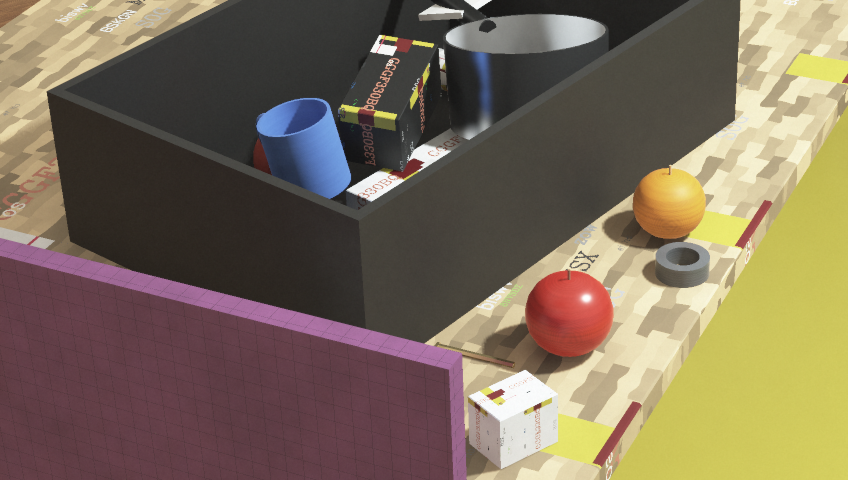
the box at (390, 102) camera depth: 2.00 m
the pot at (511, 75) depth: 1.99 m
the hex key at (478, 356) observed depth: 1.81 m
